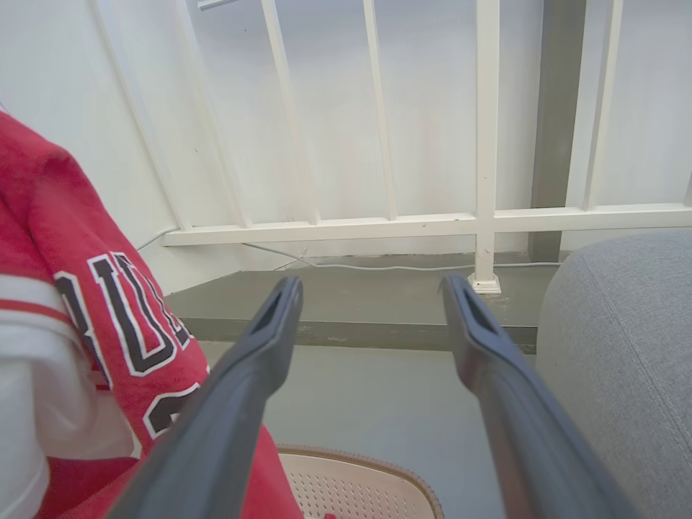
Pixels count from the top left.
**Question:** Give me the depth of the railing post at x=485, y=144.
**Answer:** 67.4 centimeters

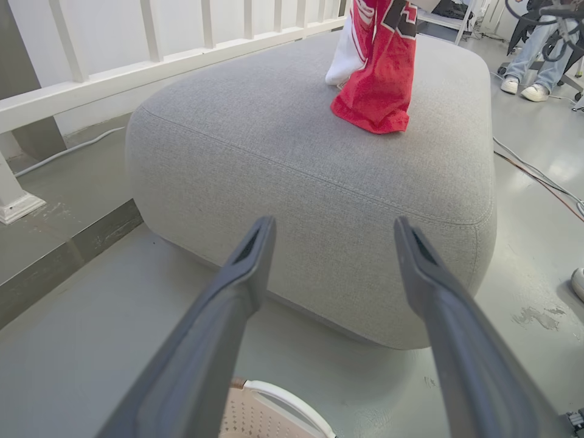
**Question:** Give me the depth of the cream basket at x=276, y=401.
**Answer:** 35.3 centimeters

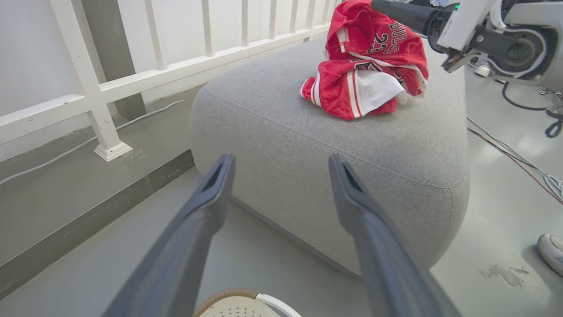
**Question:** Give me the depth of the point at x=296, y=304.
**Answer:** 48.3 centimeters

